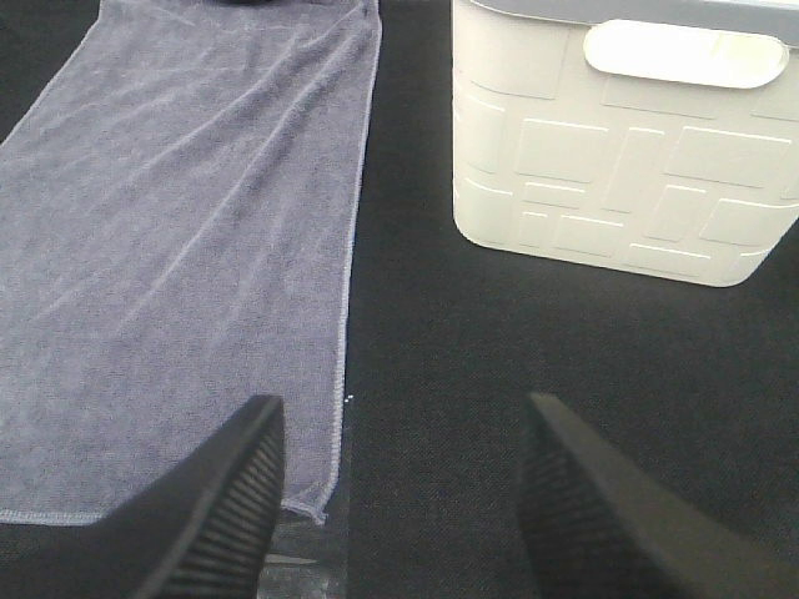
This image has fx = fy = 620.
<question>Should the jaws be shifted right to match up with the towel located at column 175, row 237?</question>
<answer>no</answer>
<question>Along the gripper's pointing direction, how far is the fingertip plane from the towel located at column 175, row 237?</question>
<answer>13.9 inches</answer>
